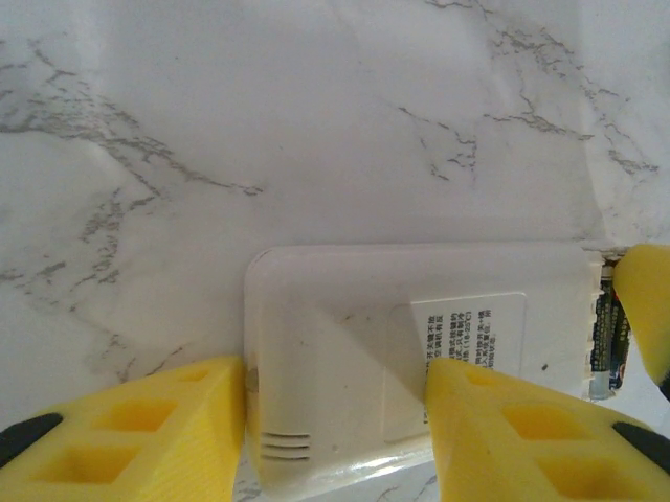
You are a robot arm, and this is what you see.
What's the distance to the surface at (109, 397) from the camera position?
I'd say 7.0 cm.
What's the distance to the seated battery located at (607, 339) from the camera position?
I'd say 12.3 cm.
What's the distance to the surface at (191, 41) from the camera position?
I'd say 8.1 cm.
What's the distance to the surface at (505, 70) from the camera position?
I'd say 11.6 cm.
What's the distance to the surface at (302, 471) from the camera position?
I'd say 8.3 cm.
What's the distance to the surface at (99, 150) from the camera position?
I'd say 7.7 cm.
